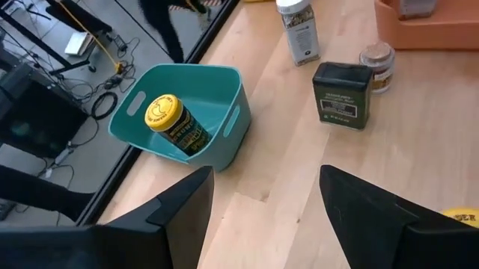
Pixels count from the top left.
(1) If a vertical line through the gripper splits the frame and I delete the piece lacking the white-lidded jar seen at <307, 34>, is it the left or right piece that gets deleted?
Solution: Left
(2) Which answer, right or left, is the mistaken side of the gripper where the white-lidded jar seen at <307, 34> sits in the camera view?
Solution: Left
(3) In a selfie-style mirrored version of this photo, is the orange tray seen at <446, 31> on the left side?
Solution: Yes
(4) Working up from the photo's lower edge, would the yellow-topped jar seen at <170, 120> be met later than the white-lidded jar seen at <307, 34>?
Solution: No
